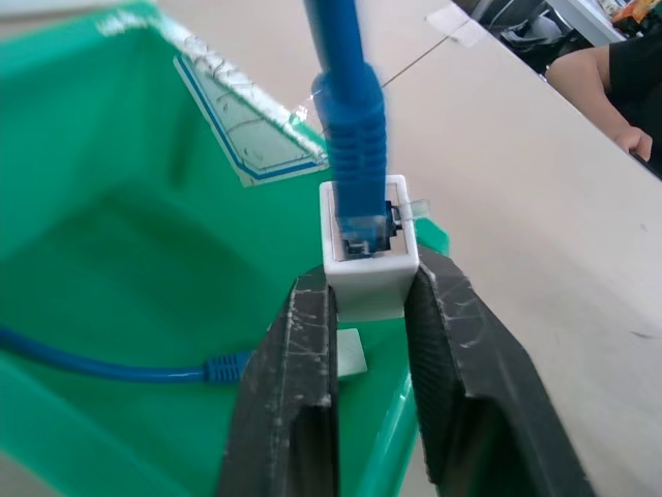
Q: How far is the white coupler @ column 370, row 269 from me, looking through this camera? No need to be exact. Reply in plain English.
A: 81 millimetres from the camera.
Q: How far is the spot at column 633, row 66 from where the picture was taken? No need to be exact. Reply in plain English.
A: Its depth is about 792 millimetres.
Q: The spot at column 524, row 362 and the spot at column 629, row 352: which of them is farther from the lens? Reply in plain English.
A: The spot at column 629, row 352 is farther.
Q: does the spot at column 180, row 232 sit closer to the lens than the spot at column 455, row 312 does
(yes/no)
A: No.
